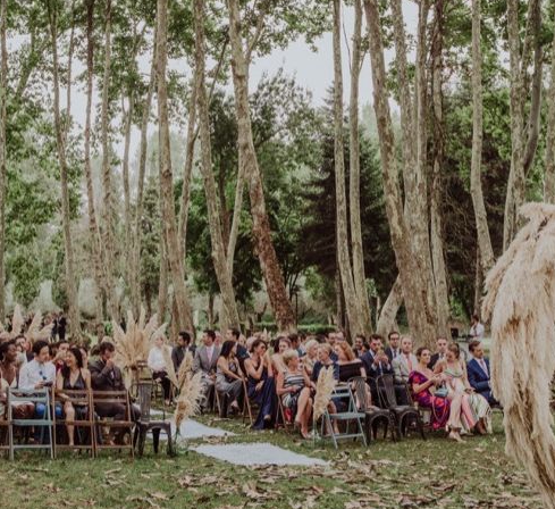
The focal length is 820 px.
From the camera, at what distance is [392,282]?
137 ft

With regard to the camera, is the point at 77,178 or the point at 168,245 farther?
the point at 77,178

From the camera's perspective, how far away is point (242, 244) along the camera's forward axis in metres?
47.8

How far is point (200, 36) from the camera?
902 inches

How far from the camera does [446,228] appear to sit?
38.5 metres

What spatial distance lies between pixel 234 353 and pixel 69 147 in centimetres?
2138

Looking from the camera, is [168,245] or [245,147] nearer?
[245,147]

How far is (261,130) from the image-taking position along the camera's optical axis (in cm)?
4386

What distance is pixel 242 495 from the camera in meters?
8.64

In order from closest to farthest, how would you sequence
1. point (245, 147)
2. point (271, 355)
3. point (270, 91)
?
point (271, 355) → point (245, 147) → point (270, 91)

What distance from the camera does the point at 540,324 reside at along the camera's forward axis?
20.9 feet

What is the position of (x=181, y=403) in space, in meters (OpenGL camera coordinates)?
(-1.35, -2.10, -11.72)

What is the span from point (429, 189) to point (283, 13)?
9490 mm

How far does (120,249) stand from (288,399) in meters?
47.6

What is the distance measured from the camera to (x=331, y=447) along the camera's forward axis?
12.3 metres

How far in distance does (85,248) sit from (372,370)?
5349 centimetres

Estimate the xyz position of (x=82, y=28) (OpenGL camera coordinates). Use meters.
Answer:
(-7.68, 8.88, -32.50)

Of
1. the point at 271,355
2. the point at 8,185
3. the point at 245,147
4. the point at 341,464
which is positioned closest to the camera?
the point at 341,464

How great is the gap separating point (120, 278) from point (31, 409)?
47.2 meters

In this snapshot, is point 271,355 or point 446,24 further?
point 446,24

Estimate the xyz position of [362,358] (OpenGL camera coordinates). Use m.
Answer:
(1.57, -1.91, -15.08)

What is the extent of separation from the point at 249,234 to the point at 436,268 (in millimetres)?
22381

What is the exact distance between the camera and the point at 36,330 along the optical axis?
73.0ft
